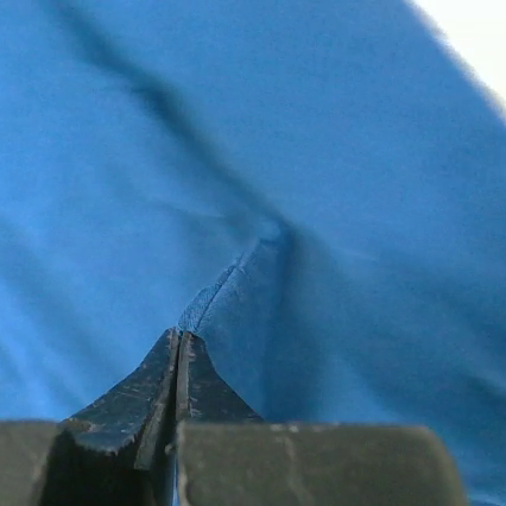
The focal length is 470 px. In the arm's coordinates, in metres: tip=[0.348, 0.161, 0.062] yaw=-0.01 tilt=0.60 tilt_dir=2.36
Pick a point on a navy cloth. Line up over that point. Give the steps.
Navy cloth: at (82, 177)
Going straight down, the gripper lands at: (237, 283)
Offset right in the picture ≈ -0.071 m
Offset up in the picture ≈ 0.034 m
Picture right, in the arm's axes = (cos(yaw), sin(yaw)) = (cos(-0.01), sin(-0.01)) = (1.000, -0.010)
Picture up, in the arm's axes = (-sin(yaw), cos(yaw)) = (0.010, 1.000)
Move = offset right × picture right + offset up × picture up = -0.071 × (1.000, -0.010) + 0.034 × (0.010, 1.000) = (-0.071, 0.035) m
Goal = tip + move = (0.348, 0.161) + (-0.071, 0.035) = (0.277, 0.196) m
Distance to move = √((-0.071)² + 0.035²) = 0.079 m
Already lined up (within 0.02 m)? 0.079 ≥ 0.02, so no
